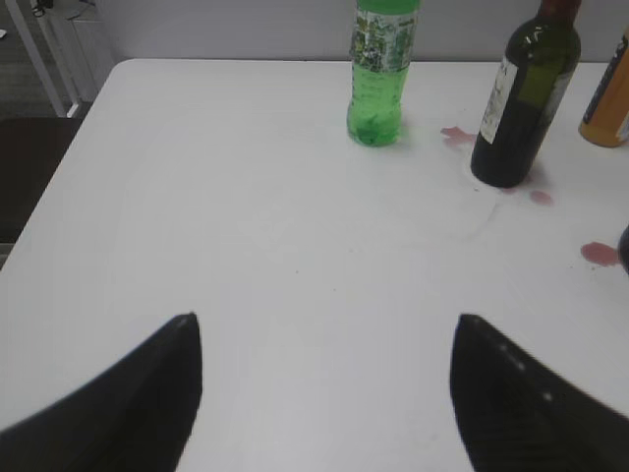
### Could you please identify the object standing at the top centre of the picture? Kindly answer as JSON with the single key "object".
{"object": "green bottle"}

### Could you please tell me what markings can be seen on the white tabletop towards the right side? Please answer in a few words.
Red stains or splotches

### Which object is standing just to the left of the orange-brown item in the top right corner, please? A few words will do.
The dark wine bottle

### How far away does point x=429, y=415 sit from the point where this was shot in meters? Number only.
0.363

